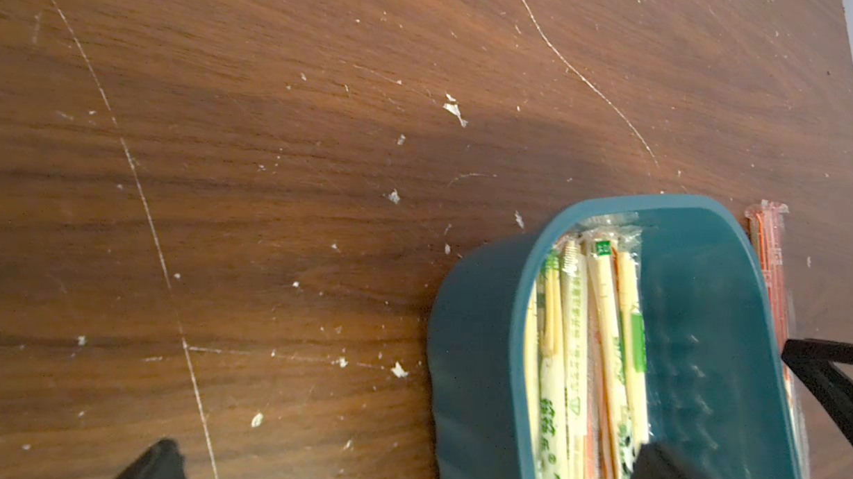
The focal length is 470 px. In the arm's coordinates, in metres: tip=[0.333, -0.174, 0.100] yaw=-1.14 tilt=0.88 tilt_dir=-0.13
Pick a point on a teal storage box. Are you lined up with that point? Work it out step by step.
Teal storage box: at (713, 362)
Spot straight below the gripper: (277, 388)
Offset right in the picture ≈ 0.209 m
Offset up in the picture ≈ 0.000 m
Picture right, in the arm's axes = (cos(yaw), sin(yaw)) = (cos(-1.14), sin(-1.14)) = (0.418, -0.909)
Picture up, in the arm's axes = (-sin(yaw), cos(yaw)) = (0.909, 0.418)
Move = offset right × picture right + offset up × picture up = 0.209 × (0.418, -0.909) + 0.000 × (0.909, 0.418) = (0.087, -0.190) m
Goal = tip + move = (0.333, -0.174) + (0.087, -0.190) = (0.420, -0.364) m
Length of the move = √(0.087² + (-0.190)²) = 0.209 m
Lined up (within 0.02 m)? 0.209 ≥ 0.02, so no
